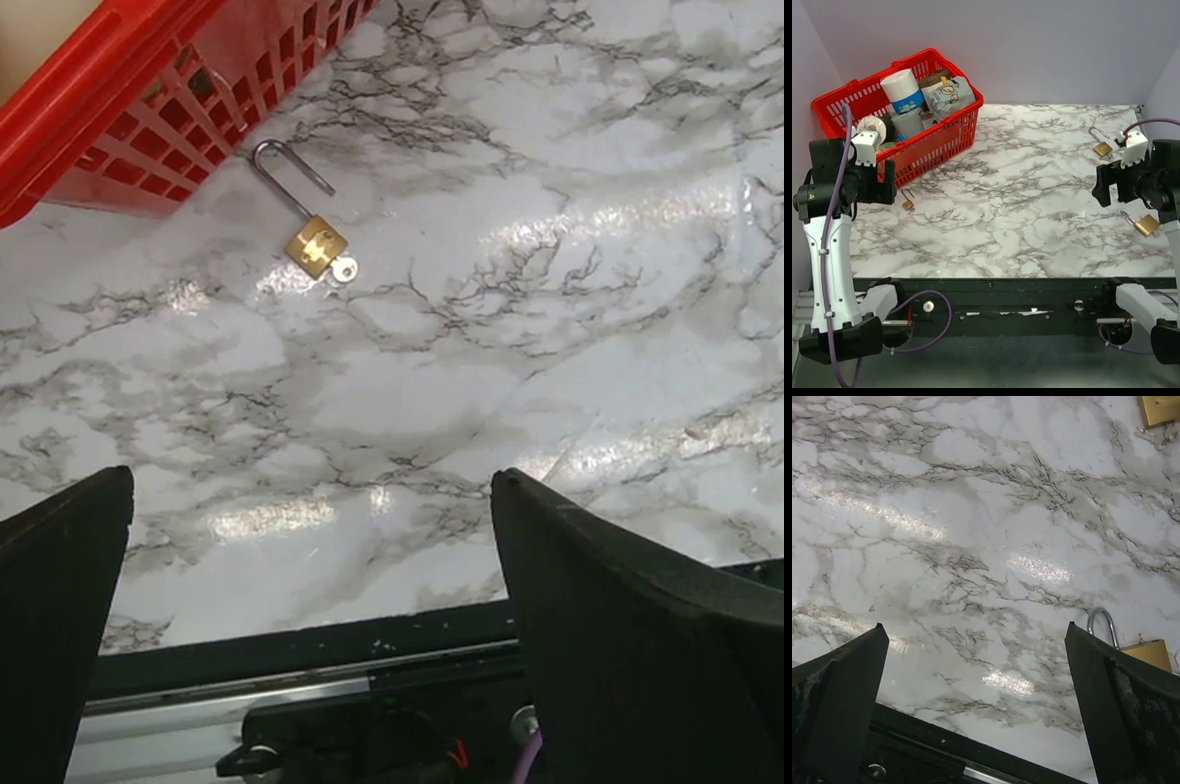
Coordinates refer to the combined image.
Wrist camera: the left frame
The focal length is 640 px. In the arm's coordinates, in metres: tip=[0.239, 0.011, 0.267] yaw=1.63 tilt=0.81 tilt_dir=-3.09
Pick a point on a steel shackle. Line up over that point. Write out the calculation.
Steel shackle: pixel (286, 172)
Spot straight below the gripper: (325, 405)
Offset right in the image ≈ -0.024 m
Offset up in the image ≈ 0.143 m
Image right, in the arm's axes = (cos(yaw), sin(yaw)) = (cos(1.63), sin(1.63)) = (-0.059, 0.998)
Image up, in the arm's axes = (-sin(yaw), cos(yaw)) = (-0.998, -0.059)
Move = offset right * image right + offset up * image up = -0.024 * (-0.059, 0.998) + 0.143 * (-0.998, -0.059) = (-0.141, -0.032) m
Goal = tip + move = (0.239, 0.011) + (-0.141, -0.032) = (0.098, -0.021) m
Distance to move = sqrt((-0.141)^2 + (-0.032)^2) = 0.145 m
Lined up before moving (within 0.02 m)? 0.145 >= 0.02, so no
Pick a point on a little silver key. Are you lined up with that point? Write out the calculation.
Little silver key: pixel (345, 271)
Spot straight below the gripper: (325, 405)
Offset right in the image ≈ 0.013 m
Offset up in the image ≈ 0.082 m
Image right, in the arm's axes = (cos(yaw), sin(yaw)) = (cos(1.63), sin(1.63)) = (-0.059, 0.998)
Image up, in the arm's axes = (-sin(yaw), cos(yaw)) = (-0.998, -0.059)
Move = offset right * image right + offset up * image up = 0.013 * (-0.059, 0.998) + 0.082 * (-0.998, -0.059) = (-0.083, 0.008) m
Goal = tip + move = (0.239, 0.011) + (-0.083, 0.008) = (0.156, 0.019) m
Distance to move = sqrt((-0.083)^2 + 0.008^2) = 0.083 m
Lined up (within 0.02 m)? 0.083 >= 0.02, so no
